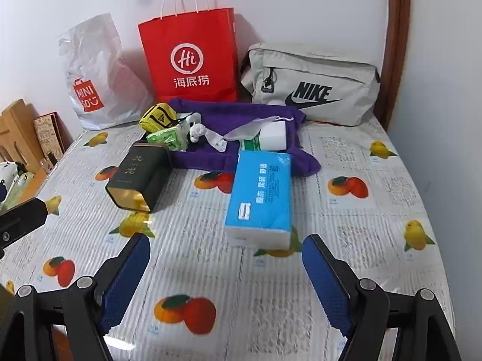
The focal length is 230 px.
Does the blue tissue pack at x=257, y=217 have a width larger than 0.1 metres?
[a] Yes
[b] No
b
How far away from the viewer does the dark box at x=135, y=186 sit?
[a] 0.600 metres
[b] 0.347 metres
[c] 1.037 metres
b
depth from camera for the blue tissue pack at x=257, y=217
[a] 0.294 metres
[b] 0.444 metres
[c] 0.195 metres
a
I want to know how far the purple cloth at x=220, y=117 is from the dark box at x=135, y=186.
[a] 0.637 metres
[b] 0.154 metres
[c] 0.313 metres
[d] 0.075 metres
c
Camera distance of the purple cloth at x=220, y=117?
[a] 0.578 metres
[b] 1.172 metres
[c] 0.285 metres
a
